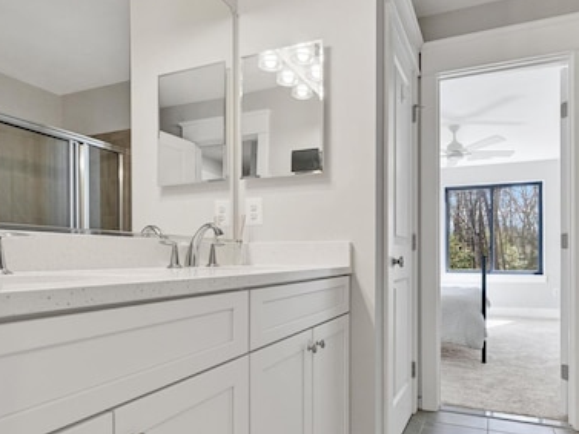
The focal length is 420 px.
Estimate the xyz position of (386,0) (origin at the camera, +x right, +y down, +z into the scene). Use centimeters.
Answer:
(43, -93, 189)

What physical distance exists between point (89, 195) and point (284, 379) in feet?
2.70

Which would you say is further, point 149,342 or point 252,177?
point 252,177

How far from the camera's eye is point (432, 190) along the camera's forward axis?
2.57 m

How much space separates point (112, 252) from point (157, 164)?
16.0 inches

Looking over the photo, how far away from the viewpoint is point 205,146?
1.90 metres

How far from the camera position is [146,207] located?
1579 mm

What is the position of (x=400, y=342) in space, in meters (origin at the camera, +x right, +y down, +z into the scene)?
(0.57, 0.65, 2.04)

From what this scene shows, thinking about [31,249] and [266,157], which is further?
[266,157]

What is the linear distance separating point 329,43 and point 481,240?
5.83 metres

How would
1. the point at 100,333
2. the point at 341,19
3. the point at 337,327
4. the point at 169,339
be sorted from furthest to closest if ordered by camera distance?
the point at 341,19 > the point at 337,327 > the point at 169,339 > the point at 100,333

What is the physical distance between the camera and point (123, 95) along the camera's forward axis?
59.4 inches

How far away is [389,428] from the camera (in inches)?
68.3

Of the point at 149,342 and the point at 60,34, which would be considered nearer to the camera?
the point at 149,342

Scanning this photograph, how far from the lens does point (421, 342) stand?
2478mm

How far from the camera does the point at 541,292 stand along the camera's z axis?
6207 millimetres

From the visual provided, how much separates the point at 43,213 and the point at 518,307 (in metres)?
6.85

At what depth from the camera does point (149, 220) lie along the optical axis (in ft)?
5.18

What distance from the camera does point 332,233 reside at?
68.9 inches

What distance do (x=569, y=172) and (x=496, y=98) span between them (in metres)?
2.09

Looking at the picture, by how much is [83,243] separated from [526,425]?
2382 millimetres

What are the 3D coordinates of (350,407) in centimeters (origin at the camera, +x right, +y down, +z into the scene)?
(26, 79, 164)

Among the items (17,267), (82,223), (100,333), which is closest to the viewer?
(100,333)
